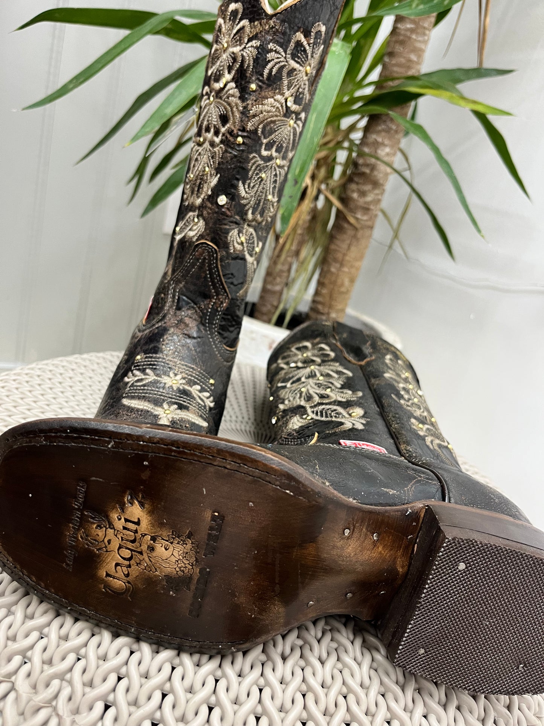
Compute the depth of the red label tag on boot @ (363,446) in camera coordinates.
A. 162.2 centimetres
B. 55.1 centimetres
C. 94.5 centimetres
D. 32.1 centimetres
B
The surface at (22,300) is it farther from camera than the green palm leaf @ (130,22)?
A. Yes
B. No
A
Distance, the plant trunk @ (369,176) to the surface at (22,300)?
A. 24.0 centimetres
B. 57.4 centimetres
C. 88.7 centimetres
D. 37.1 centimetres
B
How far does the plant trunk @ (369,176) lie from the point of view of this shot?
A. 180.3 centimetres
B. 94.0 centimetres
B
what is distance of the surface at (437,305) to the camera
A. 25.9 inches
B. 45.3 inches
B
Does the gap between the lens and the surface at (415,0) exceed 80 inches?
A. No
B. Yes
A
